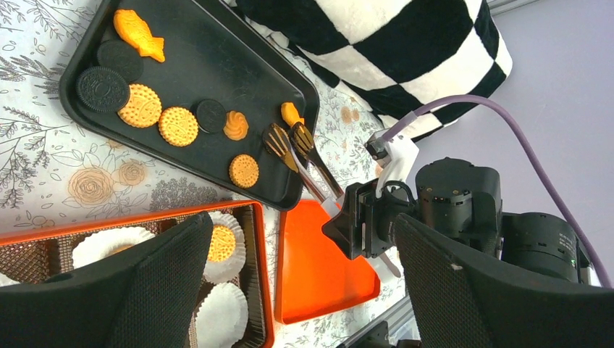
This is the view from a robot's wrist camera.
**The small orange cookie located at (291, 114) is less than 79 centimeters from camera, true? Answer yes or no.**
Yes

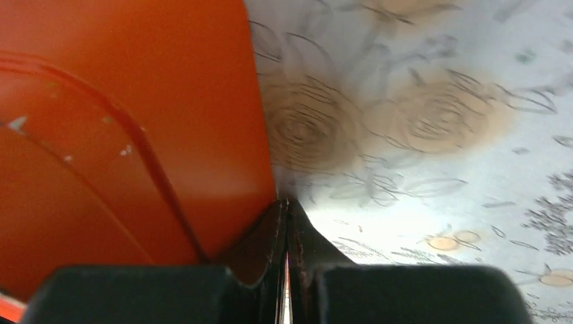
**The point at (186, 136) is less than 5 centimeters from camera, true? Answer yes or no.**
No

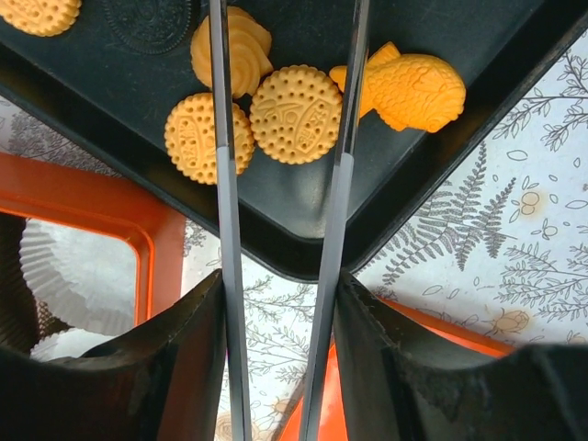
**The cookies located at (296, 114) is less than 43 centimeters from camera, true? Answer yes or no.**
Yes

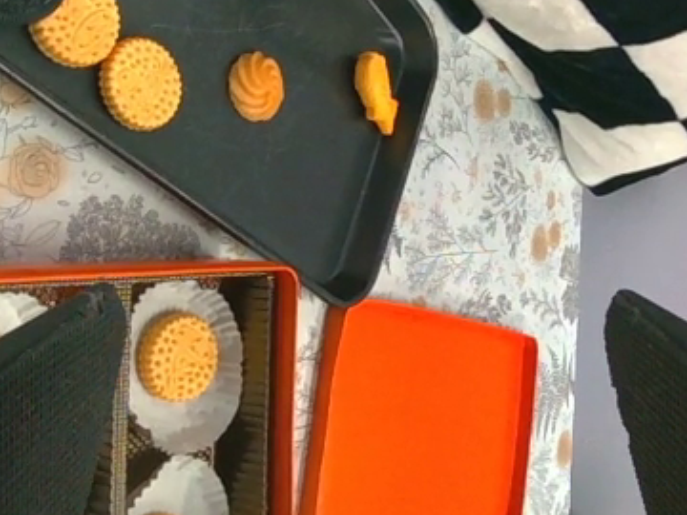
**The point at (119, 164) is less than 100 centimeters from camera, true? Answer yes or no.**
Yes

